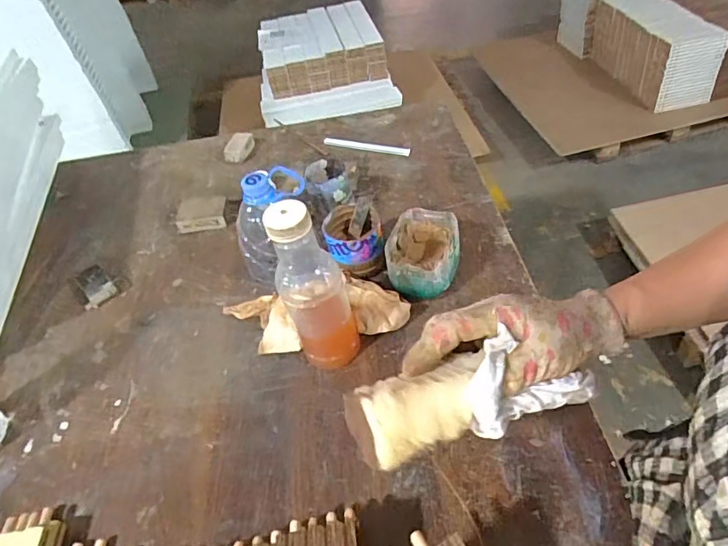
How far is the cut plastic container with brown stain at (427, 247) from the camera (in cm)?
63.0
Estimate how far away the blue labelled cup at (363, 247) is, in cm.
65.0
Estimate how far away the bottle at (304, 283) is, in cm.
51.0
